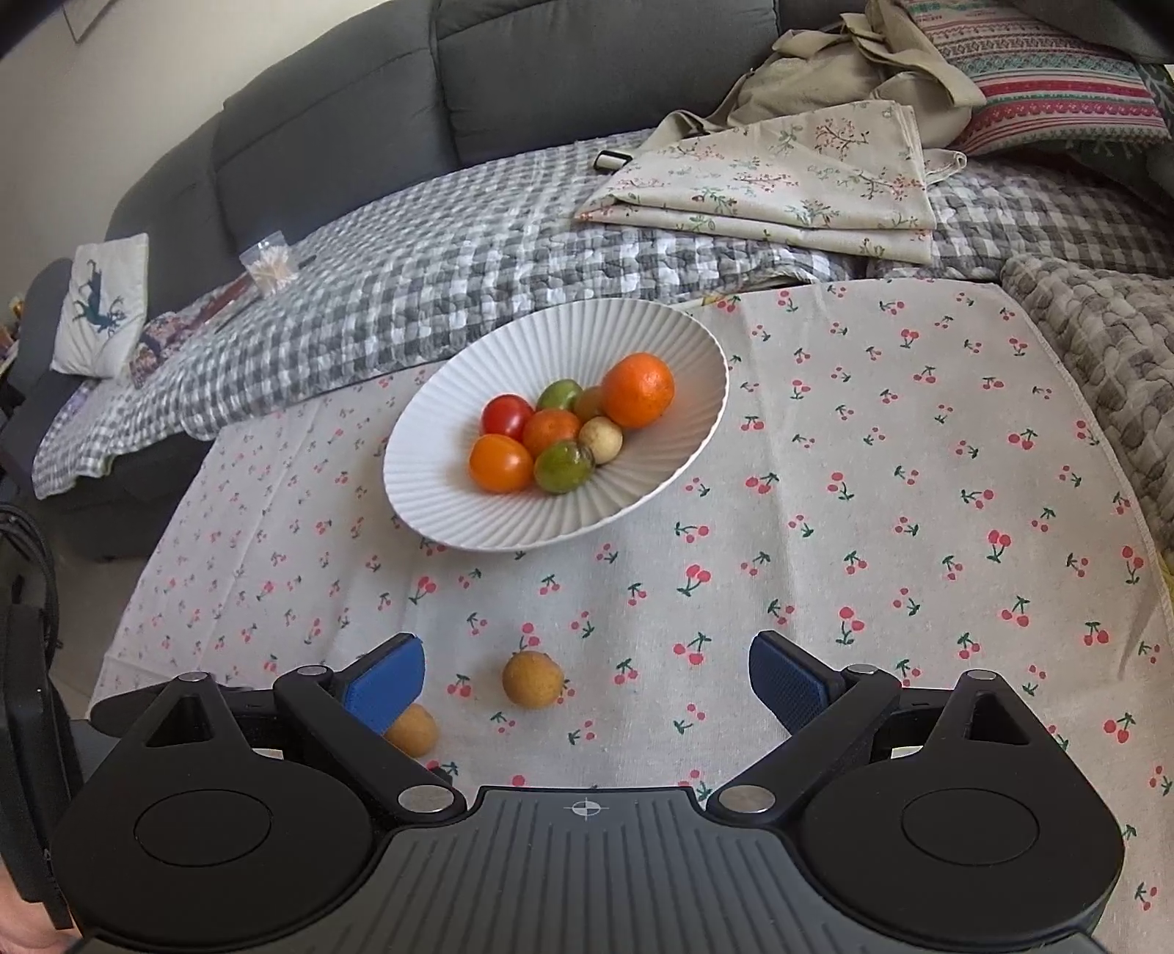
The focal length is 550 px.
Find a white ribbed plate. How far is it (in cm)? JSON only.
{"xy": [434, 470], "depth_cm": 33.3}
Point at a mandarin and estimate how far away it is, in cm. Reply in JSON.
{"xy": [638, 388], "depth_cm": 28.7}
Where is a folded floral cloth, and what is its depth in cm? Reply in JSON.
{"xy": [777, 183], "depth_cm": 41.2}
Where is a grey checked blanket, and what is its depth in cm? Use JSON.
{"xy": [439, 257], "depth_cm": 48.5}
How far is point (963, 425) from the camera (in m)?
0.25
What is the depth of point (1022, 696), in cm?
16.5
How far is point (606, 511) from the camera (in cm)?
25.9
